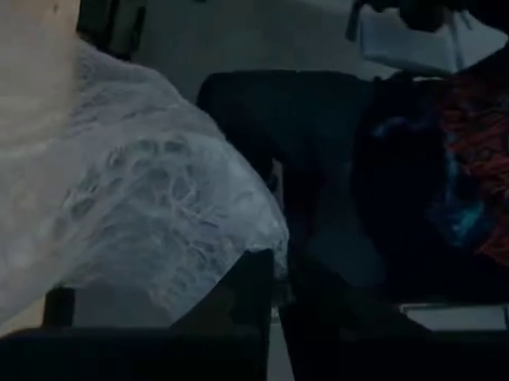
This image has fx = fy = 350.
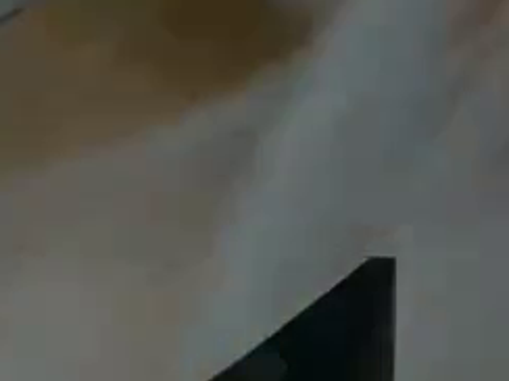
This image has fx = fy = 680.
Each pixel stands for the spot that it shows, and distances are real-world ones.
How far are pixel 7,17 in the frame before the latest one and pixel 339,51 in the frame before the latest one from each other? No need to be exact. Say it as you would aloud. one hundred fifty centimetres
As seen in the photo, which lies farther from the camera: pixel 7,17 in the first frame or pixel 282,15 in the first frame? pixel 282,15 in the first frame
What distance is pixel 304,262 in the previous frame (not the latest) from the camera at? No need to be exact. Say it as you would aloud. nine centimetres
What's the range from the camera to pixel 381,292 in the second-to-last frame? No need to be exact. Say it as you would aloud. fifty-eight centimetres
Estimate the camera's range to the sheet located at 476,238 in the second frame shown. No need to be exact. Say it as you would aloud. eighteen centimetres
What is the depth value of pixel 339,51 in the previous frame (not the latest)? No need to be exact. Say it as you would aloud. one hundred sixty-one centimetres
